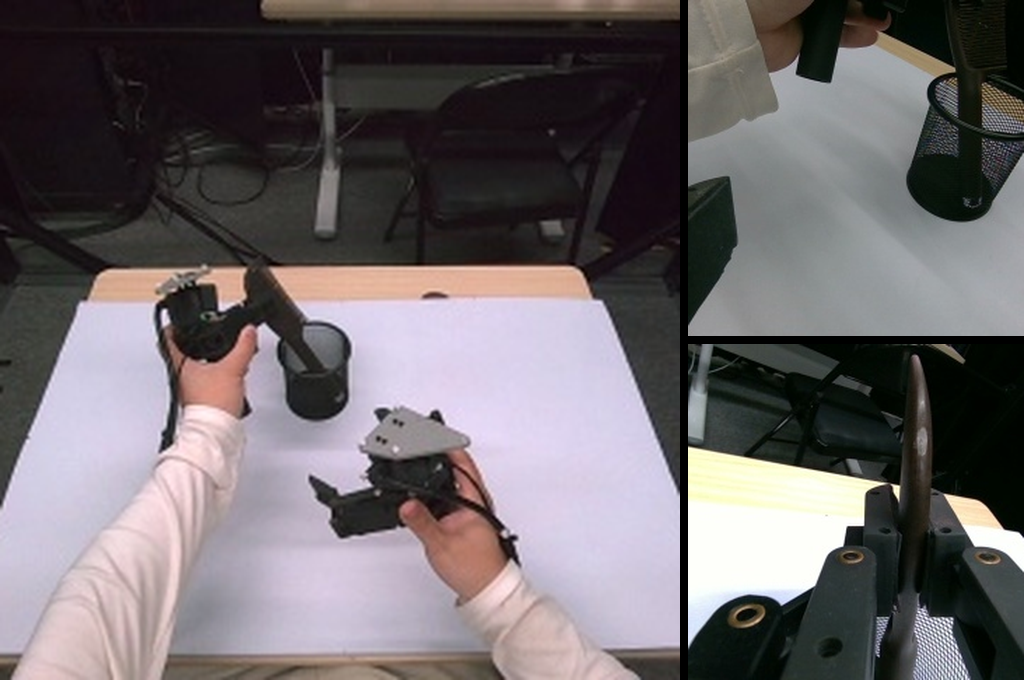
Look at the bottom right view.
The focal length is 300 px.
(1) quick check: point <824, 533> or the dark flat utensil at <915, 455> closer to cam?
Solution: dark flat utensil at <915, 455>
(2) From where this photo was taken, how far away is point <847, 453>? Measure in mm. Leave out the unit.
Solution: 967
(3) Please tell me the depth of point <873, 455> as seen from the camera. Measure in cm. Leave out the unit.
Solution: 102.0
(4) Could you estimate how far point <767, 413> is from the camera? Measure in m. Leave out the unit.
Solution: 1.622
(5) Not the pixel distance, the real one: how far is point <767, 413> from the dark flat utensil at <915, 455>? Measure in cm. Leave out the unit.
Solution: 168.6
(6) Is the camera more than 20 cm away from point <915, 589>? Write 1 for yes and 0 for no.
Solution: 0
